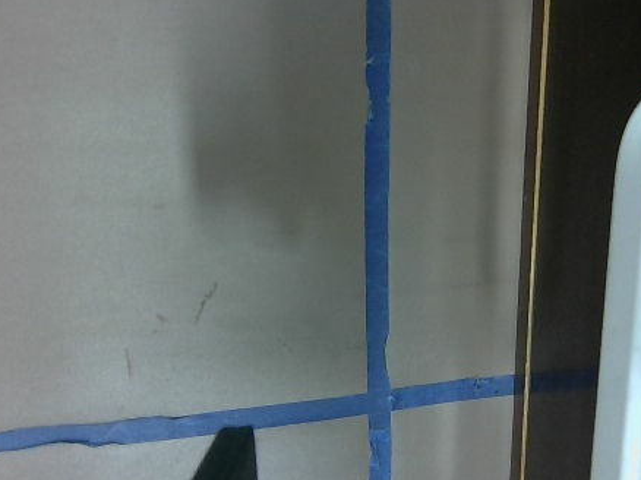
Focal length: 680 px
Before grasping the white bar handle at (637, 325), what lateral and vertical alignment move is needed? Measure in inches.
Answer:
right 1.7 inches; up 1.0 inches
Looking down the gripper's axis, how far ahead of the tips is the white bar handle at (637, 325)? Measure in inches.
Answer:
0.2 inches
